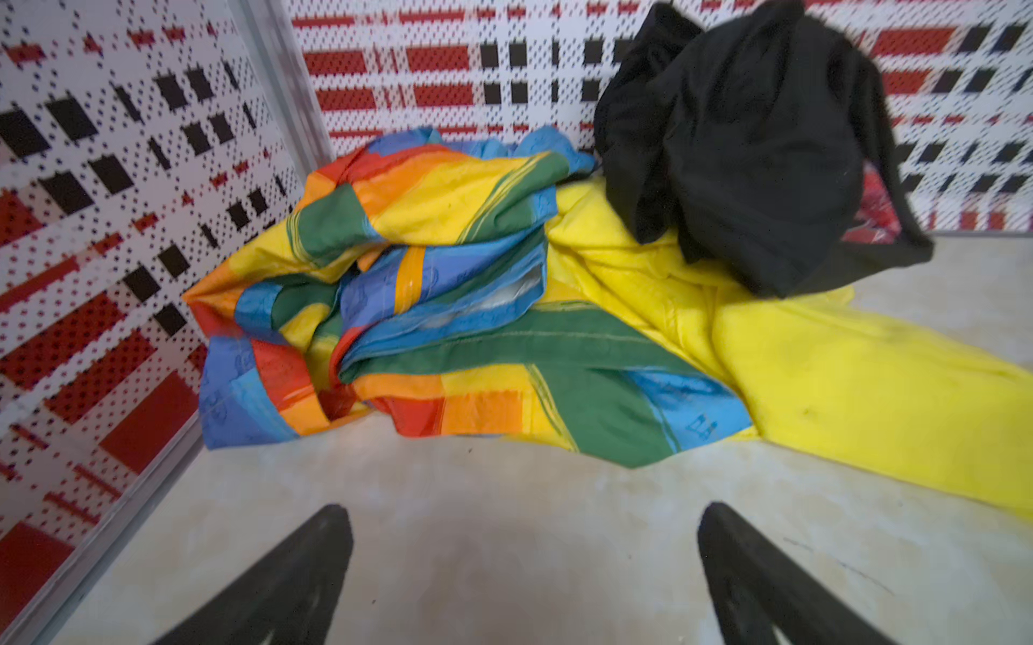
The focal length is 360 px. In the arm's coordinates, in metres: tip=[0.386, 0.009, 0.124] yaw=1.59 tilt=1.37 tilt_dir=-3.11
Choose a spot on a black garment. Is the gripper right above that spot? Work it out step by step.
Black garment: at (744, 122)
Where the gripper would land: below the image
Offset right in the image ≈ 0.143 m
Offset up in the image ≈ 0.203 m
Image right, in the arm's axes = (cos(yaw), sin(yaw)) = (cos(1.59), sin(1.59)) = (-0.019, 1.000)
Image up, in the arm's axes = (-sin(yaw), cos(yaw)) = (-1.000, -0.019)
Move = offset right × image right + offset up × image up = 0.143 × (-0.019, 1.000) + 0.203 × (-1.000, -0.019) = (-0.206, 0.139) m
Target = tip + move = (0.386, 0.009) + (-0.206, 0.139) = (0.180, 0.148) m
Distance to move = √((-0.206)² + 0.139²) = 0.249 m
Lined up (within 0.02 m)? 0.249 ≥ 0.02, so no
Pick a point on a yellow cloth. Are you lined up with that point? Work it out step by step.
Yellow cloth: at (862, 391)
Where the gripper would land: below the image
Offset right in the image ≈ 0.206 m
Offset up in the image ≈ 0.105 m
Image right, in the arm's axes = (cos(yaw), sin(yaw)) = (cos(1.59), sin(1.59)) = (-0.019, 1.000)
Image up, in the arm's axes = (-sin(yaw), cos(yaw)) = (-1.000, -0.019)
Move = offset right × image right + offset up × image up = 0.206 × (-0.019, 1.000) + 0.105 × (-1.000, -0.019) = (-0.109, 0.204) m
Target = tip + move = (0.386, 0.009) + (-0.109, 0.204) = (0.277, 0.213) m
Distance to move = √((-0.109)² + 0.204²) = 0.231 m
Lined up (within 0.02 m)? 0.231 ≥ 0.02, so no
